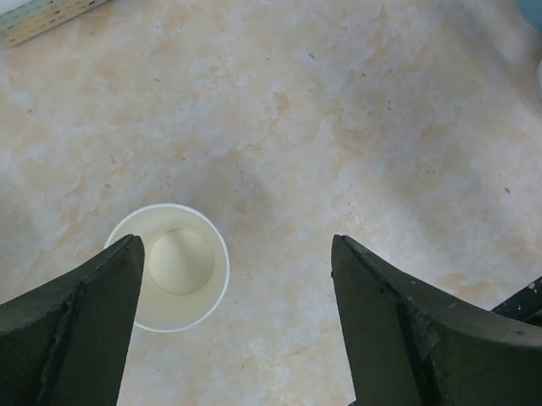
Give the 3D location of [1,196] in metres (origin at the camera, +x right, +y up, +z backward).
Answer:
(-0.260, 0.006, -0.377)

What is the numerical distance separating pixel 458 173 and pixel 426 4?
18.1cm

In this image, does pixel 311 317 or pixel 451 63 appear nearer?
pixel 311 317

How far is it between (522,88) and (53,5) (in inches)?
18.27

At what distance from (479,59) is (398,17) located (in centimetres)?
9.4

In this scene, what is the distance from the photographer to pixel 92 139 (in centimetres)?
39.2

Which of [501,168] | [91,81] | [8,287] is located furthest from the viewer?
[501,168]

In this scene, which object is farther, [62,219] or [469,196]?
[469,196]

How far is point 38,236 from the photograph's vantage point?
37.7 centimetres

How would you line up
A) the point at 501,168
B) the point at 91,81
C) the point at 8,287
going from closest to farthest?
the point at 8,287, the point at 91,81, the point at 501,168

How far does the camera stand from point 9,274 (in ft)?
1.217

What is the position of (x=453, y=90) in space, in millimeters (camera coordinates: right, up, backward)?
(184, 114, -435)

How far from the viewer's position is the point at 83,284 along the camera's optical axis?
9.5cm

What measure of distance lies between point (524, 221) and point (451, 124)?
11.8cm

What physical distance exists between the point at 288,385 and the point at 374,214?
0.592 ft

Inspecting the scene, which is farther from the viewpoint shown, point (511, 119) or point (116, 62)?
point (511, 119)

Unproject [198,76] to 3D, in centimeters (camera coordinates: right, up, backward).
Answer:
(-7.3, 12.7, -41.0)

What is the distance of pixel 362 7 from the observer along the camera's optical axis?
17.15 inches

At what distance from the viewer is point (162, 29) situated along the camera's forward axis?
41.1 centimetres

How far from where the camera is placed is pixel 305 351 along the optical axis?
39.3cm

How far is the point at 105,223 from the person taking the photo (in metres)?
0.385

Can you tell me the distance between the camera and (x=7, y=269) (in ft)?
1.218
